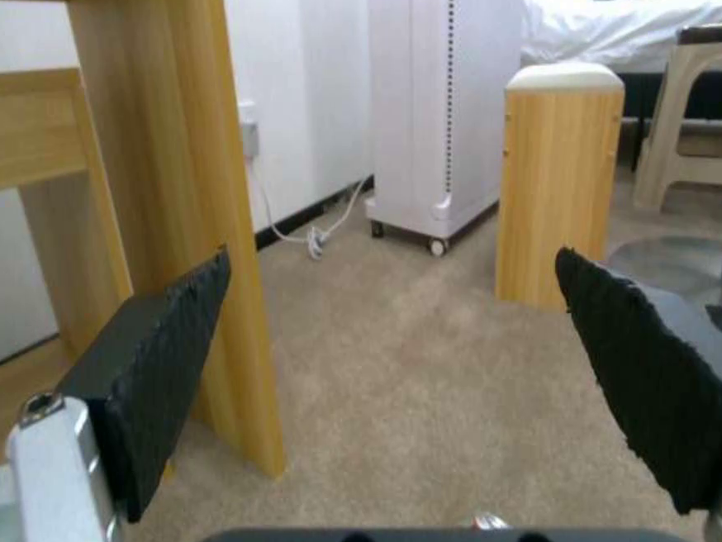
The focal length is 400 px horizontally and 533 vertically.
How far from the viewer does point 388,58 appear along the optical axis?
1.17 metres

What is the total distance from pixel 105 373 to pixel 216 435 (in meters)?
0.73

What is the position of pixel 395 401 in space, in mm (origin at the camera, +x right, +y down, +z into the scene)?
(66, 188, 772)

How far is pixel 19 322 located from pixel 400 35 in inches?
42.41

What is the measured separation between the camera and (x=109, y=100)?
627 mm

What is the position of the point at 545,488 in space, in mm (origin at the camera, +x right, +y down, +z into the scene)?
(277, 245, 594)

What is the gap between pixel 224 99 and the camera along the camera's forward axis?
18.24 inches

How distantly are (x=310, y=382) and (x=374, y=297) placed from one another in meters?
0.32

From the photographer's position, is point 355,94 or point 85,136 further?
point 355,94

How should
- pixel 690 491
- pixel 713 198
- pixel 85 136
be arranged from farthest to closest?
1. pixel 713 198
2. pixel 85 136
3. pixel 690 491

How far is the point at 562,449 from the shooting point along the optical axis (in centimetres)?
64.7

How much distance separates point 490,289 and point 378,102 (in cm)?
54.7

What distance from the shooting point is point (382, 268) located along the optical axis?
48.42 inches

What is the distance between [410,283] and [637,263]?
2.046 ft

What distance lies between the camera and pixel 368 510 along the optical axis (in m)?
0.60

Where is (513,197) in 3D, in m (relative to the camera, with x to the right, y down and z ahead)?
(0.357, -0.130, 0.931)

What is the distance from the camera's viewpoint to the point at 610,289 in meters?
0.10

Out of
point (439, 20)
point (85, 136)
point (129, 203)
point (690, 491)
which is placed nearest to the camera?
point (690, 491)

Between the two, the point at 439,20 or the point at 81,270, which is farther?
the point at 439,20

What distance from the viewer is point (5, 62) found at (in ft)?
2.60

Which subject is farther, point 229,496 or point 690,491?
point 229,496

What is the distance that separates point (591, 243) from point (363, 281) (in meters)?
0.59

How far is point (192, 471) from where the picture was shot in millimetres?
678
